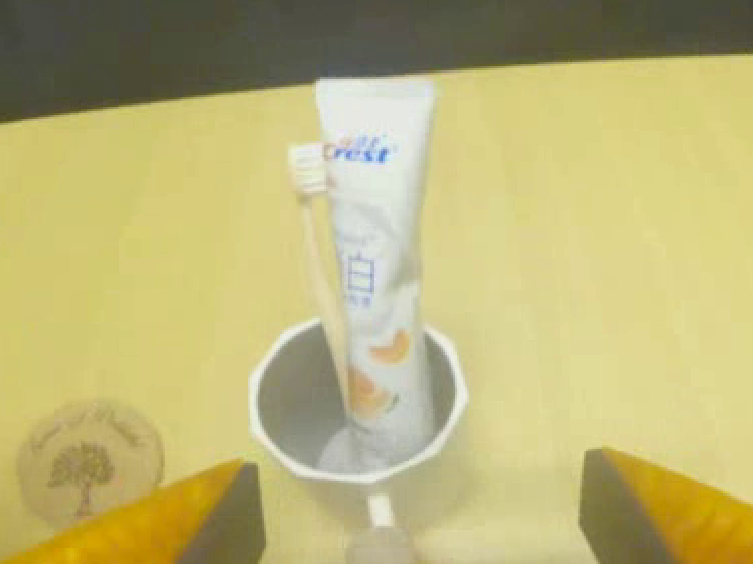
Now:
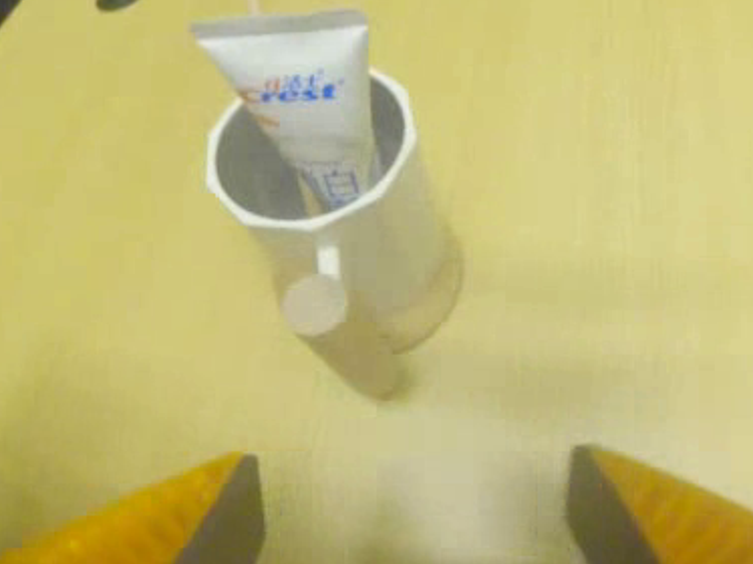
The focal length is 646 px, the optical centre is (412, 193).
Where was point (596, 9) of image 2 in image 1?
[292, 205]
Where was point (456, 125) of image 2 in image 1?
[156, 332]
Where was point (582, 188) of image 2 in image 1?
hidden
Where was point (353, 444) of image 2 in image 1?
out of view
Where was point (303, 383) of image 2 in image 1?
out of view
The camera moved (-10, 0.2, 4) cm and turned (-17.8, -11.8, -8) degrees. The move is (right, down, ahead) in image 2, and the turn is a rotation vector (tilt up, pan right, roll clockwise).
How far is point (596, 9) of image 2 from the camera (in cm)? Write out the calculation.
Same point in image 1: (292, 205)
Lens distortion: too large to triangulate
Depth by eye ≈ 38.0 cm
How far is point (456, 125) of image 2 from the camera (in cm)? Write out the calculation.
Same point in image 1: (156, 332)
Lens distortion: too large to triangulate
Depth by eye ≈ 34.1 cm
